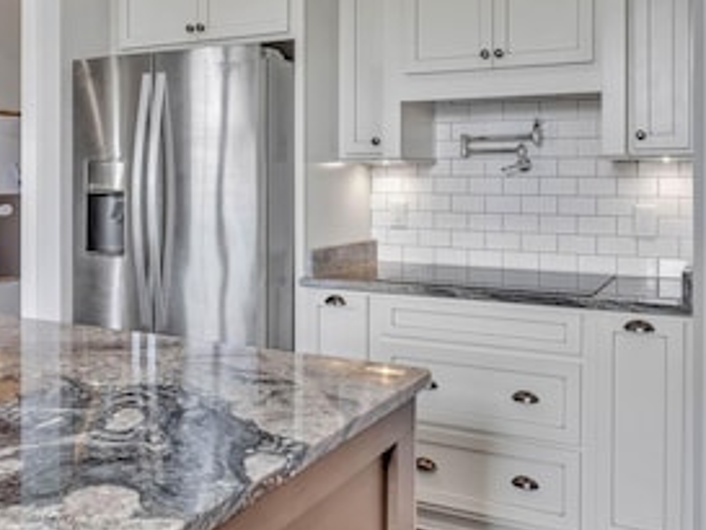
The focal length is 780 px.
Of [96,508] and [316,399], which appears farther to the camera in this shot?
[316,399]

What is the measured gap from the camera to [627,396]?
2459mm

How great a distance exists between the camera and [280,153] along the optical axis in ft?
9.42

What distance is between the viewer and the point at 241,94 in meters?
2.77

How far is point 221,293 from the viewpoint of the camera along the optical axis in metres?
2.87

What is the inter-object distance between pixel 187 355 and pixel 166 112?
1.61 metres

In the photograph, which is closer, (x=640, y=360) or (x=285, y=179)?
(x=640, y=360)

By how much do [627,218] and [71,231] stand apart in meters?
2.15

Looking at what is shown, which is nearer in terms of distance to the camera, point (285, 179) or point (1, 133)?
point (285, 179)

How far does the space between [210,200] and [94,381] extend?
5.18ft

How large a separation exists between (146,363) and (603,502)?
1.67m

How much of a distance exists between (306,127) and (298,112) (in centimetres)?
6

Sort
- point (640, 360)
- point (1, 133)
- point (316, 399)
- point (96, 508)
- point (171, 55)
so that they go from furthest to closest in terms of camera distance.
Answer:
1. point (1, 133)
2. point (171, 55)
3. point (640, 360)
4. point (316, 399)
5. point (96, 508)

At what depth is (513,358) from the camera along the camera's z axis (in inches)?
103

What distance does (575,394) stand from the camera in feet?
8.30

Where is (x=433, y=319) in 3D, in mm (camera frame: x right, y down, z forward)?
(273, 175, 2721)

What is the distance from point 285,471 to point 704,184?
1.62m

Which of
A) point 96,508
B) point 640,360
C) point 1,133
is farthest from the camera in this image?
point 1,133

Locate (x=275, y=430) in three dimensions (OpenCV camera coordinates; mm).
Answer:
(-107, 221, 1105)

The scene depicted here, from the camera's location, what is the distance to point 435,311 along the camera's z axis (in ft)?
8.90

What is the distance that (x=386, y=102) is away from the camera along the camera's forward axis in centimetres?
292

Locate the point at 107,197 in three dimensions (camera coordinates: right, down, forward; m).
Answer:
(-0.96, -0.27, 3.03)

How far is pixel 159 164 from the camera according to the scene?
2899mm
